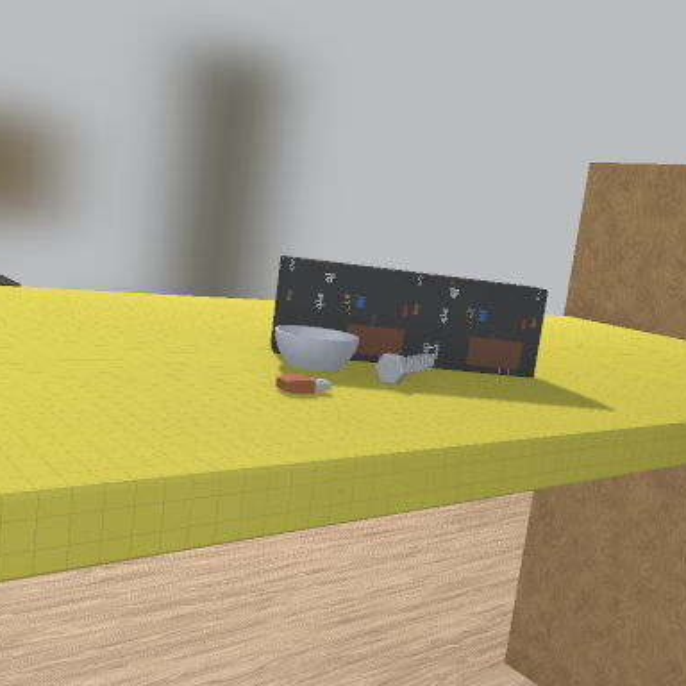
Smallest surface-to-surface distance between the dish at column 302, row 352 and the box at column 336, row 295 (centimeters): 0.5
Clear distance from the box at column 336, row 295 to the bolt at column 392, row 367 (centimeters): 2.5
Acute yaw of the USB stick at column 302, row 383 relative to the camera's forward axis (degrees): 58
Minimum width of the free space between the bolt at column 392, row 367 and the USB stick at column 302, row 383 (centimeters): 5.5
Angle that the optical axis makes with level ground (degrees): 8
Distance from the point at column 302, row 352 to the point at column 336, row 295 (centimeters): 7.3
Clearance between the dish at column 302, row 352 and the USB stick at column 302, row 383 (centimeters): 4.6
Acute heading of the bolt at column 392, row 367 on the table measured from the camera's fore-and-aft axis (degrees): 29
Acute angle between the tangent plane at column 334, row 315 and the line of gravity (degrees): 0
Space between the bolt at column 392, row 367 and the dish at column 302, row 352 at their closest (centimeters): 2.1
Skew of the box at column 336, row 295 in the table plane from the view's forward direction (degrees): 79
